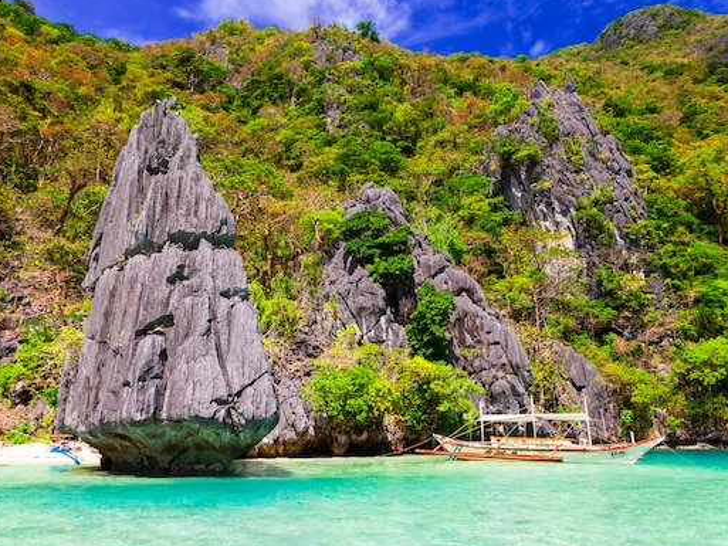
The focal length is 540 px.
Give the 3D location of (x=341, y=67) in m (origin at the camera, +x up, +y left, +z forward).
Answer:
(24.20, 2.69, 63.50)

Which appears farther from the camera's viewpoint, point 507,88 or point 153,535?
point 507,88

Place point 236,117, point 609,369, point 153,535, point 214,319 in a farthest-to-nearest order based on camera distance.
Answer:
point 236,117, point 609,369, point 214,319, point 153,535

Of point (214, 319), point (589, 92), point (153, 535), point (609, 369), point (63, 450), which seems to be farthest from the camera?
point (589, 92)

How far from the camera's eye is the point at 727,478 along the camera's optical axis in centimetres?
1874

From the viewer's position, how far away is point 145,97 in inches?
1953

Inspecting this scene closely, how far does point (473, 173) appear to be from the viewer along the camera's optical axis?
4836 centimetres

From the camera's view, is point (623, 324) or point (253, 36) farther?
point (253, 36)

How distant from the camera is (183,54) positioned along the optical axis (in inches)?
2565

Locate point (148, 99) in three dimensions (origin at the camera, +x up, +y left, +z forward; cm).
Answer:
(1614, 2010, 4973)

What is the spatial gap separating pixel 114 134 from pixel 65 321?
640 inches

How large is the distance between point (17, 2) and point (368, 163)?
182 feet

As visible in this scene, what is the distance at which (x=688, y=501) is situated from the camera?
13857 millimetres

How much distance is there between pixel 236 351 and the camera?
1662 centimetres

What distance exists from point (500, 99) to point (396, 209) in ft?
84.9

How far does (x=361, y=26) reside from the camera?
249 feet

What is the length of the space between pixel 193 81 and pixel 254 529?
63586 mm

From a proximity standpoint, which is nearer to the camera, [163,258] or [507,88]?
[163,258]

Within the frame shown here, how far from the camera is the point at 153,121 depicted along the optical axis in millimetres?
20862

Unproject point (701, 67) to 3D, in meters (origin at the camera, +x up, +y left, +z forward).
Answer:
(27.74, -45.44, 74.49)

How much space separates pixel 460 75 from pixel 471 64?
5.97 metres

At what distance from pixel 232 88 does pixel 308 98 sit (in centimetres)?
1111

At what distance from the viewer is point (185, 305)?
17.0 meters
